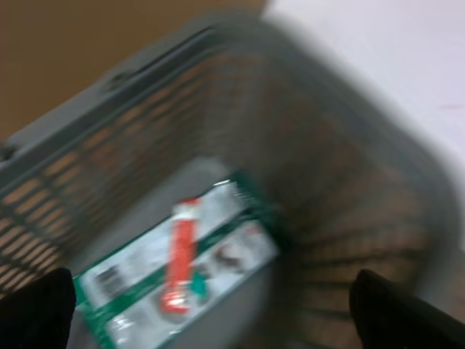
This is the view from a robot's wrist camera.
In the left-right direction, how far is the basket at (x=222, y=103) from the fingers in centimetres?
Answer:
right 1.4 cm
Measured only along the gripper's pointing direction, how far away from the fingertips is the basket at (x=222, y=103) in centimetres?
Answer:
31.5 cm
